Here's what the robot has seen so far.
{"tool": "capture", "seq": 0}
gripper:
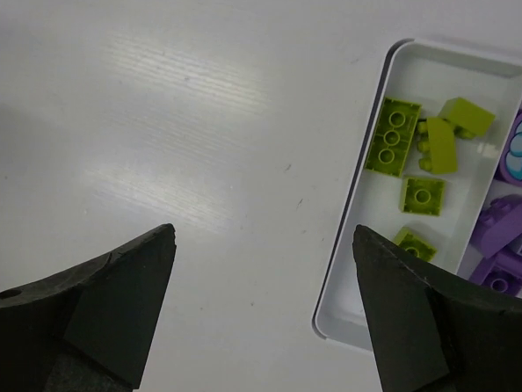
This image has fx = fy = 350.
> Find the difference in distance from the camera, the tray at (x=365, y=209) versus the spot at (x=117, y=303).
It's 8.8 inches farther away.
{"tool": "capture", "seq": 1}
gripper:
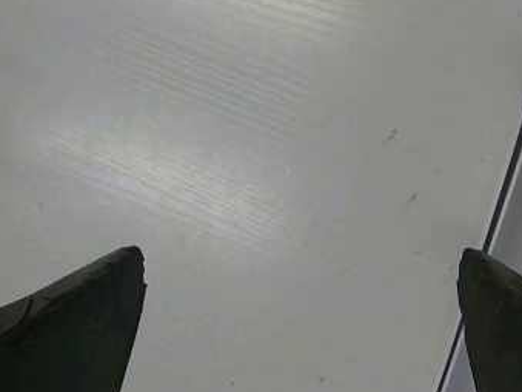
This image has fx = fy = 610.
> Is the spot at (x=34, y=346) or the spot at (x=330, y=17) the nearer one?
That would be the spot at (x=34, y=346).
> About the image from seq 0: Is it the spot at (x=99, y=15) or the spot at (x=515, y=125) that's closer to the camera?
It's the spot at (x=515, y=125).
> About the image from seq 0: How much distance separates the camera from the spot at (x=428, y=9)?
The depth is 11.2 inches.
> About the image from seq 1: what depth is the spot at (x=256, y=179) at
Approximately 13.8 inches.
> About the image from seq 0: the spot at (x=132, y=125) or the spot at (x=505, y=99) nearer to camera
Pretty sure it's the spot at (x=505, y=99).
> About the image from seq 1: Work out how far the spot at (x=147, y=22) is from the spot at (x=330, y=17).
About 4.3 inches apart.
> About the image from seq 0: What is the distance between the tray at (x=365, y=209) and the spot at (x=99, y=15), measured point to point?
12.9 inches
